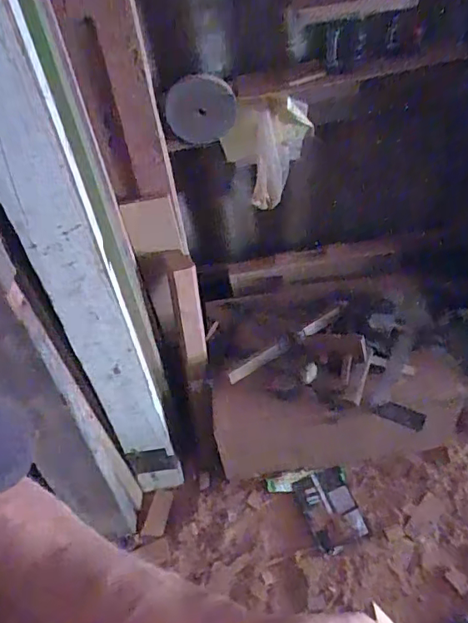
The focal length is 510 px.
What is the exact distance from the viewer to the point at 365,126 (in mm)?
1137

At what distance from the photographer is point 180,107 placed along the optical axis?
1.000 meters

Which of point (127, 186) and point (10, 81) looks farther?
point (127, 186)

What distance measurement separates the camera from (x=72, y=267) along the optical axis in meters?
0.845

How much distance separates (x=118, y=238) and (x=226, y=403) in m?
0.499

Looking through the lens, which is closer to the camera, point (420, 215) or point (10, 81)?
point (10, 81)

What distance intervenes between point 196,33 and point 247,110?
0.212 meters

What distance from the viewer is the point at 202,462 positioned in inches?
52.95

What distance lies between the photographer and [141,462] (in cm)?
130.5

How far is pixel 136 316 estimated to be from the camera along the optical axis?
48.12 inches

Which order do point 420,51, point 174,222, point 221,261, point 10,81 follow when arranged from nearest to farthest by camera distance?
point 10,81 → point 420,51 → point 174,222 → point 221,261

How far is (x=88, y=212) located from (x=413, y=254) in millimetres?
910

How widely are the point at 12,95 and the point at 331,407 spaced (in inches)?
35.27

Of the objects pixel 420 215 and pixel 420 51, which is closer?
pixel 420 51

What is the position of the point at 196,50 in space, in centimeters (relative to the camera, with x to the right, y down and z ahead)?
(-6.4, -45.3, 88.2)

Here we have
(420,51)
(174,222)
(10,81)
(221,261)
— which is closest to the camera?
(10,81)

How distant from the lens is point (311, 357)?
47.41 inches

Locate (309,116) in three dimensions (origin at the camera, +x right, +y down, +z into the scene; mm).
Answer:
(160, -413, 1079)

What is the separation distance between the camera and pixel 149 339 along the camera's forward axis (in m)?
1.256

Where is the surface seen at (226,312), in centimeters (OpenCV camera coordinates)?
(-2.3, 0.2, 145.1)

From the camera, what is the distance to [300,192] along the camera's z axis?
4.139ft

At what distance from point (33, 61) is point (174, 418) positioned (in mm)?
921

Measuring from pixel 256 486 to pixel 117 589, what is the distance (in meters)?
1.106
